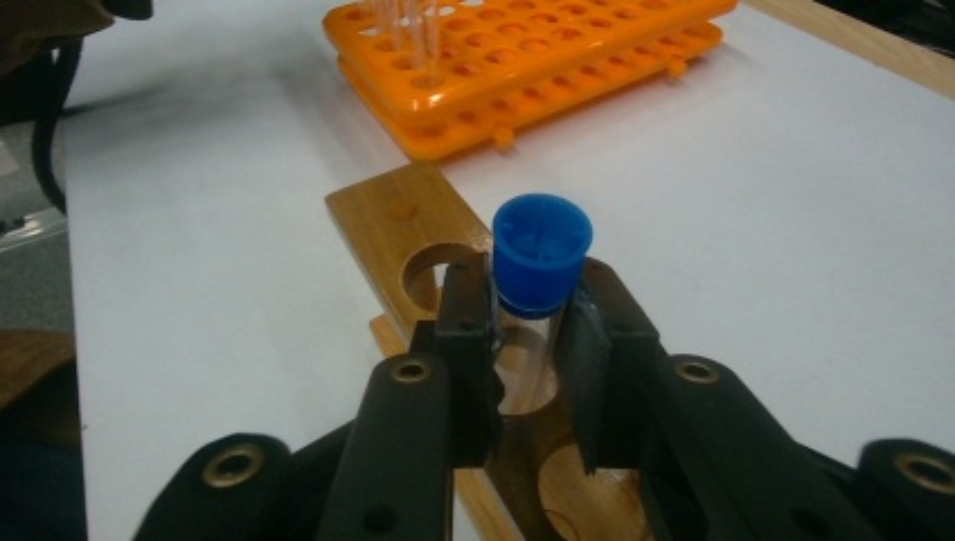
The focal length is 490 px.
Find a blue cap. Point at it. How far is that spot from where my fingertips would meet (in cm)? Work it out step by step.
Where the fingertips would meet: pixel (515, 298), depth ≈ 11.2 cm
Blue cap: pixel (541, 251), depth ≈ 7.4 cm
Ahead = object depth - fingertip depth = 7.4 - 11.2 = -3.8 cm
Right of the fingertips ≈ 0.1 cm
Down from the fingertips ≈ -0.9 cm
Distance = √(ahead² + right² + down²) = √((-3.8)² + 0.1² + (-0.9)²) = 3.9 cm
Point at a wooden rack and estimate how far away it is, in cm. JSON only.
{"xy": [395, 222], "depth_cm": 13.7}
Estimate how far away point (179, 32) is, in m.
0.390
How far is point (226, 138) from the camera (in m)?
0.303
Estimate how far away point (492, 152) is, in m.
0.288
